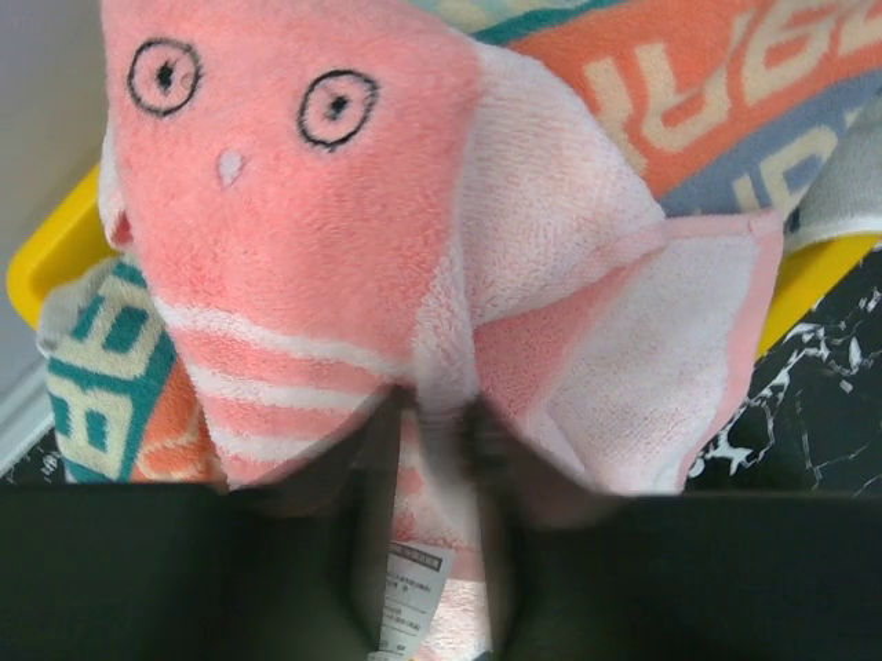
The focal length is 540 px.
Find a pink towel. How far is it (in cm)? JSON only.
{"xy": [368, 198], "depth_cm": 12.5}
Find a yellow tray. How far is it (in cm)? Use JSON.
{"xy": [69, 244], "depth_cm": 22.2}
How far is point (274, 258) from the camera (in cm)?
13.1
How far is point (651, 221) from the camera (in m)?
0.148
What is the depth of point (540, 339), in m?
0.157
